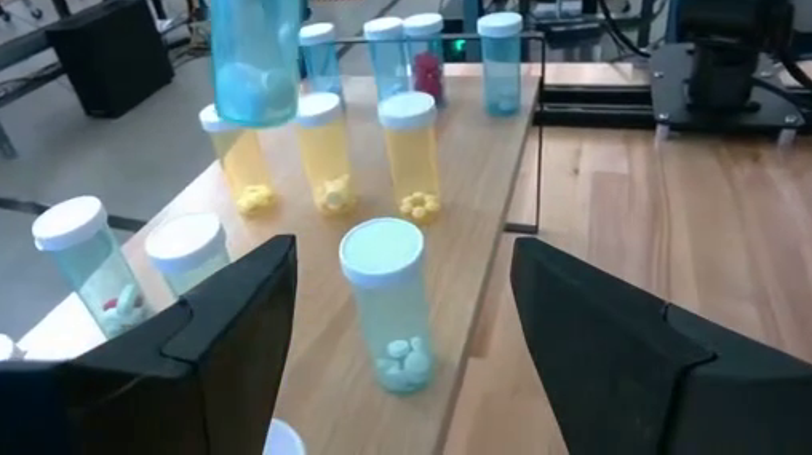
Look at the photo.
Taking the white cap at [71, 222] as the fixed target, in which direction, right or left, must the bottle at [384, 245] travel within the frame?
Left
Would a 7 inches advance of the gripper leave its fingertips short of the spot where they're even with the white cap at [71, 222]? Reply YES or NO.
NO
